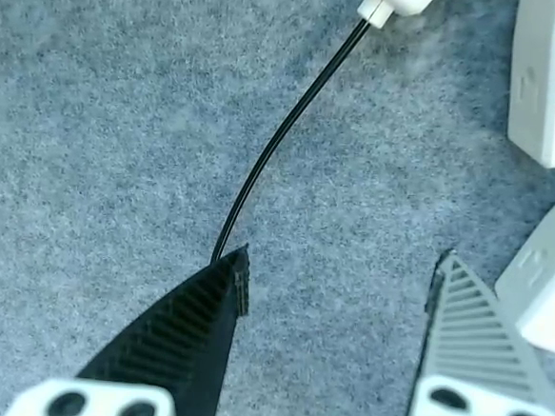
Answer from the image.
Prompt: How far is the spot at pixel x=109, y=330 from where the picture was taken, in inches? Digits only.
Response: 9

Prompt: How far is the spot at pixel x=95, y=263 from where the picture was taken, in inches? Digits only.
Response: 8

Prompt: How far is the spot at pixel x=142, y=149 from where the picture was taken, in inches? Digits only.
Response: 8

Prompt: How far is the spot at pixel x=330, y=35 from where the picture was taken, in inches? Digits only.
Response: 6

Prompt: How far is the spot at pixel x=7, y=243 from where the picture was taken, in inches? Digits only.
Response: 9

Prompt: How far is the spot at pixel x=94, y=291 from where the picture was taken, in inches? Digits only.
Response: 9

